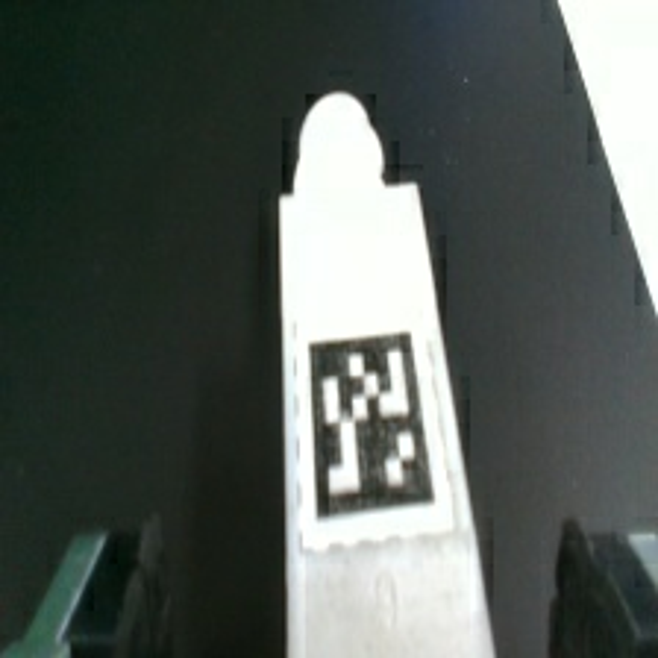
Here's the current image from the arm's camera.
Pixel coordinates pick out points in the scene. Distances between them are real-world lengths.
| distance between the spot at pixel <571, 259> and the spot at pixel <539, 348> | 2.3 cm. |
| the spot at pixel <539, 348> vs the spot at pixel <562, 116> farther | The spot at pixel <562, 116>. |
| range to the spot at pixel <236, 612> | 9.9 cm. |
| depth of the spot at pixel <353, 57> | 16.6 cm. |
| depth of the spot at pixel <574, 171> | 14.7 cm. |
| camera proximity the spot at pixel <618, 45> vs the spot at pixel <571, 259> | The spot at pixel <571, 259>. |
